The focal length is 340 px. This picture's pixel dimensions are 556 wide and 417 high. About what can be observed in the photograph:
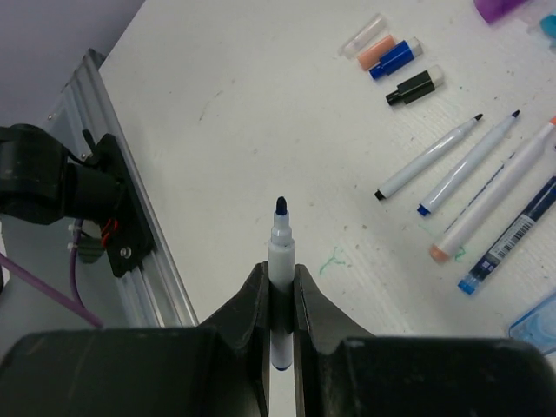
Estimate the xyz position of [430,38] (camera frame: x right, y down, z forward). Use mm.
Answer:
(110, -133, 256)

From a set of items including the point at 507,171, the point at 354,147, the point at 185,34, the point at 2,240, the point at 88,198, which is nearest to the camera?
the point at 507,171

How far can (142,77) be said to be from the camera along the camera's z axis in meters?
0.462

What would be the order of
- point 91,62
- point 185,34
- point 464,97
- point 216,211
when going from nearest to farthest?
point 464,97
point 216,211
point 185,34
point 91,62

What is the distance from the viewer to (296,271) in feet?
0.418

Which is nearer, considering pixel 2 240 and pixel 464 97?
pixel 464 97

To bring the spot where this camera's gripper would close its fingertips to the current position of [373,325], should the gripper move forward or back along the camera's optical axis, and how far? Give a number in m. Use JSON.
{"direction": "forward", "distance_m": 0.093}

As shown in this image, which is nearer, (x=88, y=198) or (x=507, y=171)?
(x=507, y=171)

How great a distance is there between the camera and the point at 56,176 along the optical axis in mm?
331

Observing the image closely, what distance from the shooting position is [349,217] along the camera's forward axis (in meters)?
0.266

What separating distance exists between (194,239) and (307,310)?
0.282m

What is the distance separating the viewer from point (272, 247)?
0.112 m

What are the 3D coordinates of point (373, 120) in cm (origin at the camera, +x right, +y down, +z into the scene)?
(7.0, -7.4, 26.9)

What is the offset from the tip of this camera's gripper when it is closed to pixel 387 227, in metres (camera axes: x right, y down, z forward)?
(0.076, -0.008, 0.099)

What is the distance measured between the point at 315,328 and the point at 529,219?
0.182 meters

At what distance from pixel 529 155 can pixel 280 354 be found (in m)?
0.190

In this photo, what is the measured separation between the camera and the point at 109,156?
44.4cm

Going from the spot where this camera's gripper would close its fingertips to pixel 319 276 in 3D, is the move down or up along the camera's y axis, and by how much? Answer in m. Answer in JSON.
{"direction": "down", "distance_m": 0.032}

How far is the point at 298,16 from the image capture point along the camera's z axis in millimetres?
329

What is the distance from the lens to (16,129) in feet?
1.054

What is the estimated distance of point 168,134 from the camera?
0.408 meters

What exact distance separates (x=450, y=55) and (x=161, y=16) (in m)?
0.395

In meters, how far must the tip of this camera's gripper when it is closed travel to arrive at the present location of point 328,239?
0.128

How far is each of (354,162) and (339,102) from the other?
57mm

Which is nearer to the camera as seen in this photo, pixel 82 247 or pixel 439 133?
pixel 439 133

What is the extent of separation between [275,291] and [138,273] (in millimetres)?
318

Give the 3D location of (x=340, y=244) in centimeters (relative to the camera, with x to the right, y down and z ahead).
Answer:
(4.3, 2.4, 26.6)
